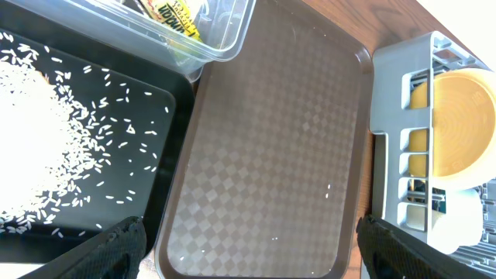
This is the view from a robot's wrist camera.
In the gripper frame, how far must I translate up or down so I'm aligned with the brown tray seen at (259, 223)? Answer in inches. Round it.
down 7
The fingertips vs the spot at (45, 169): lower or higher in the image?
lower
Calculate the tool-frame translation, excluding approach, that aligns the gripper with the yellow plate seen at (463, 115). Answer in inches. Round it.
right 12 and down 2
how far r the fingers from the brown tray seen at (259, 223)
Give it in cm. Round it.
25
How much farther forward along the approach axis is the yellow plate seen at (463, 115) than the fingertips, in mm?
266
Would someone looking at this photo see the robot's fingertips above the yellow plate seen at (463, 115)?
no
